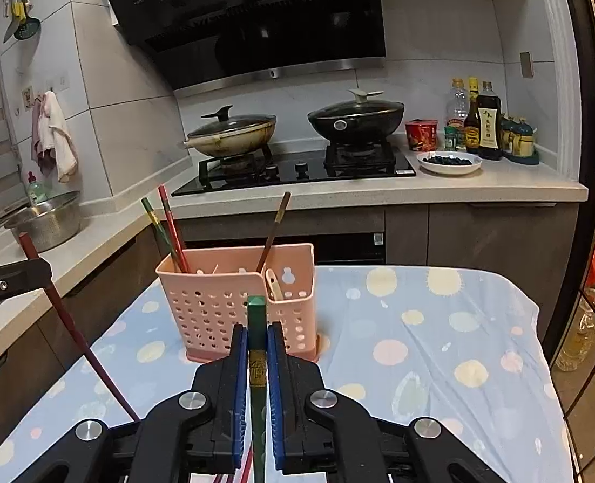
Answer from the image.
In terms of distance to the camera, which is greater: the spot at (206, 230) or the spot at (171, 466)?
spot at (206, 230)
Which sits further from the lens, the spot at (333, 453) or the spot at (257, 27)?
spot at (257, 27)
Quick check: how far is the spot at (206, 230) from the spot at (285, 467), in millimetres? Digits only.
933
what depth is the spot at (142, 131) at
Answer in millimetres. Digits only.
1117
I need to know which of the spot at (285, 467) and the spot at (96, 147) is farther from the camera.
spot at (96, 147)
Tell me the distance between the spot at (171, 466) and the spot at (333, 453). Answer in millimetres. Digits only.
36
